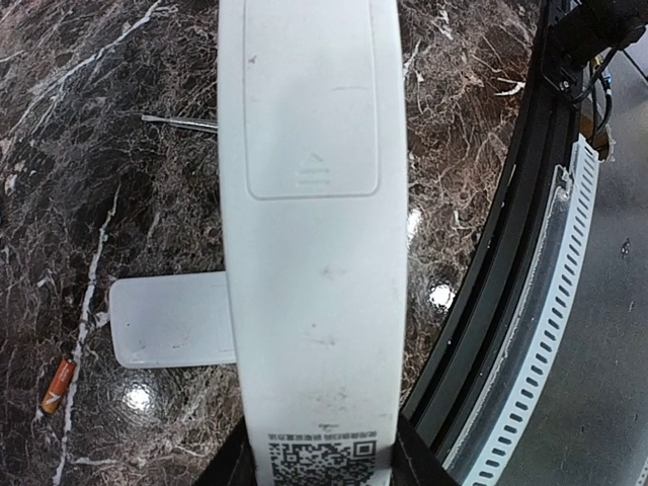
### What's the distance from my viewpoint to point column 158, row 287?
18.5 cm

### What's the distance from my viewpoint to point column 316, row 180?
6.0 cm

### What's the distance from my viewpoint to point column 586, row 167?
28.9 cm

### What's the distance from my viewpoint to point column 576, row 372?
25.0 cm

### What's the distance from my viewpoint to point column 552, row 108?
29.7 cm

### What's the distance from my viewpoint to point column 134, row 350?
17.6 cm

